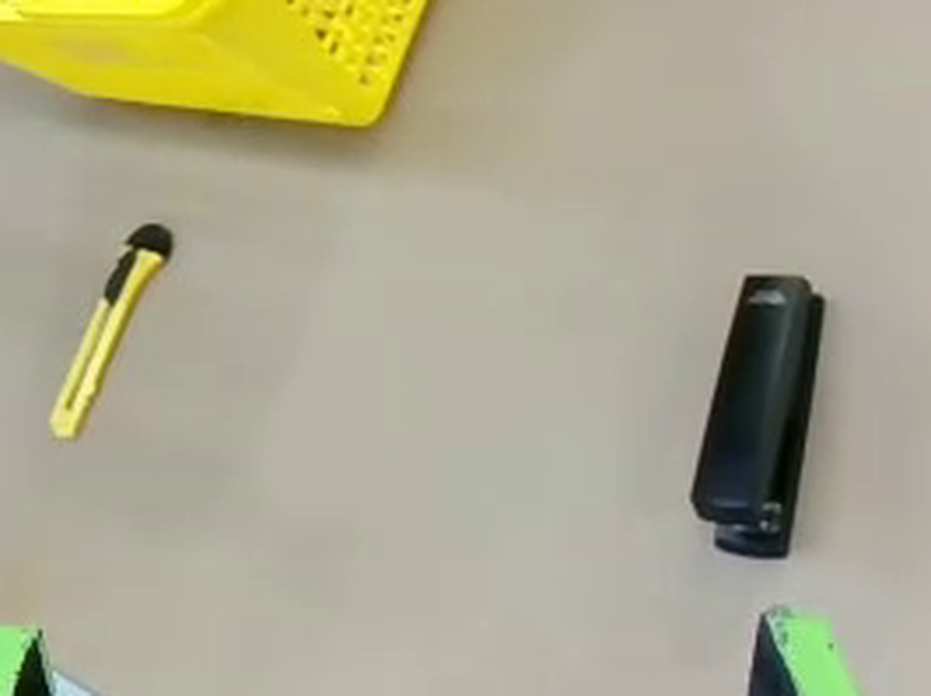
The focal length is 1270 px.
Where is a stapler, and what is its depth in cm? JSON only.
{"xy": [764, 410], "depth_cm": 50.0}
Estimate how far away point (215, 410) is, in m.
0.72
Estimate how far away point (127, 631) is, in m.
0.69
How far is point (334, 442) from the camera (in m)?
0.66
